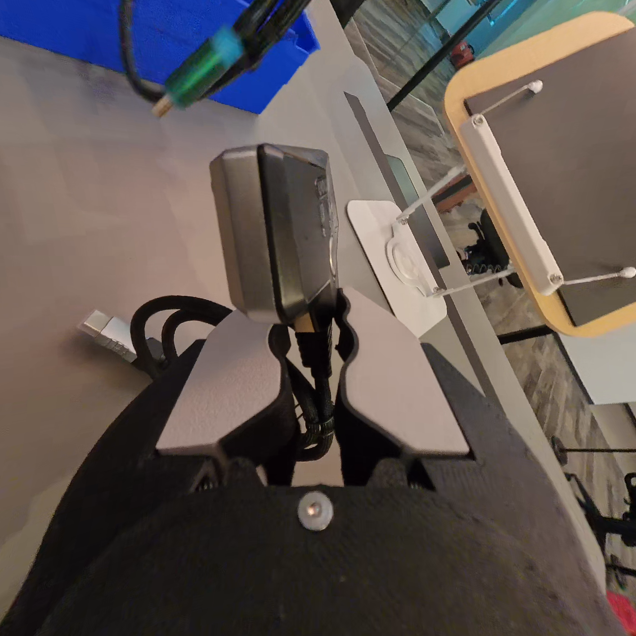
Prompt: What distance separates the spot at x=234, y=288 from the camera? Round it.
Response: Maybe 3 inches.

Prompt: What distance separates the spot at x=632, y=393 from the camera? Round it.
Response: Maybe 142 inches.

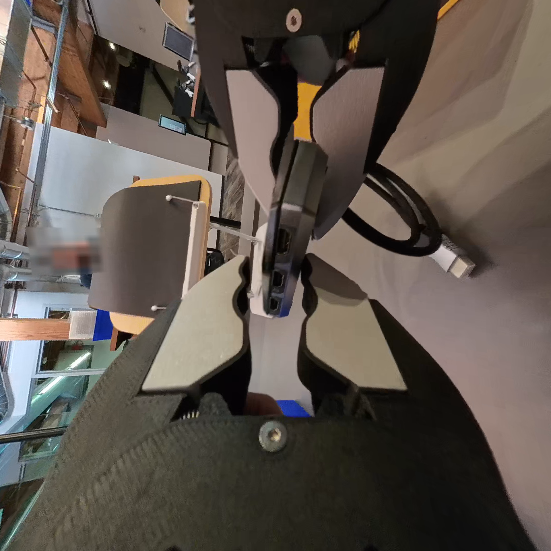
Prompt: What distance separates the spot at x=170, y=168 from the camera? Round it.
Response: Maybe 179 inches.

Prompt: What distance separates the spot at x=41, y=171 from the camera? Round it.
Response: Maybe 143 inches.

